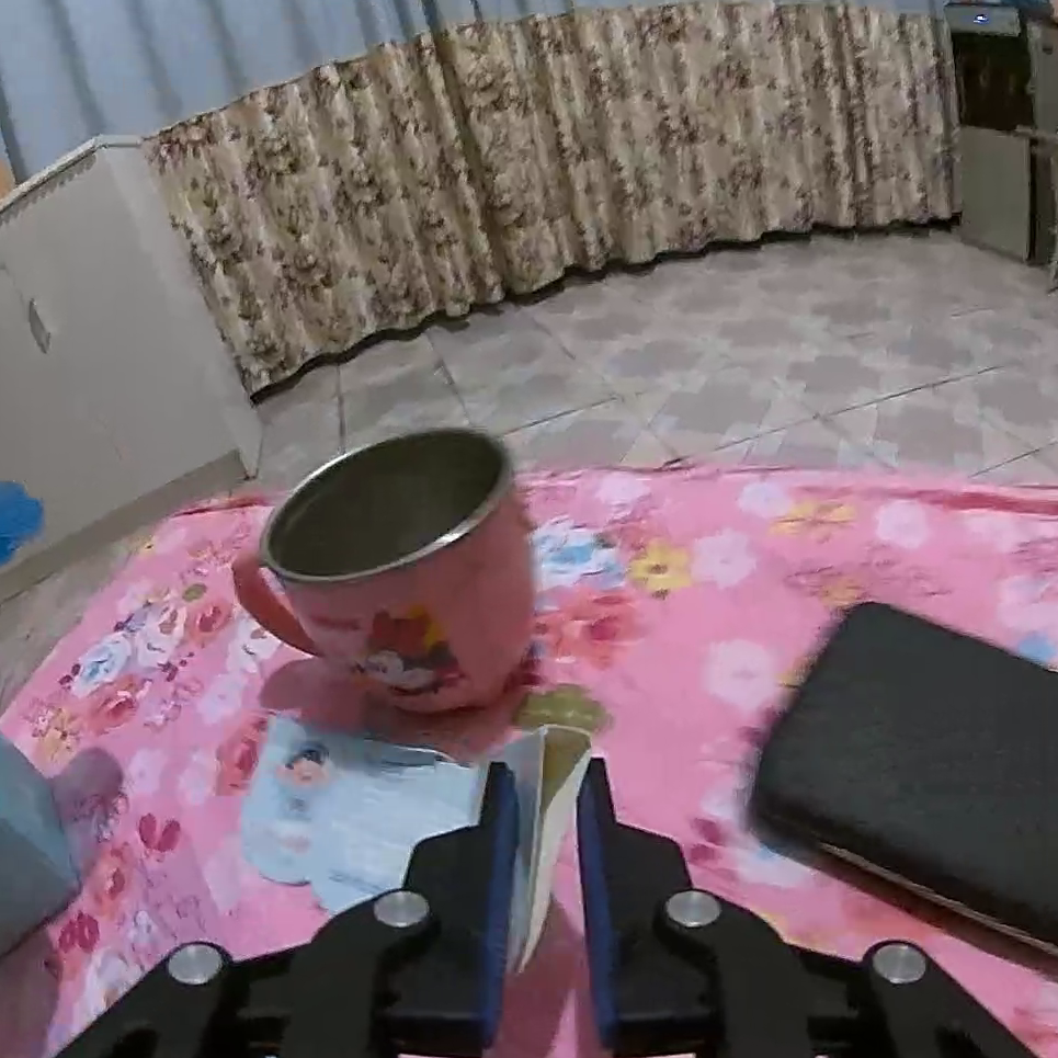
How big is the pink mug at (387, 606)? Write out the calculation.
Physical size ≈ 8.4 cm
Opposite edges: (371, 444), (398, 708)
Size in pixels = √((398 − 371)² + (708 − 444)²) = 265 px
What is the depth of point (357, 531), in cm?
21.0
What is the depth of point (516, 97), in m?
1.610
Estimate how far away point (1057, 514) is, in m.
0.210
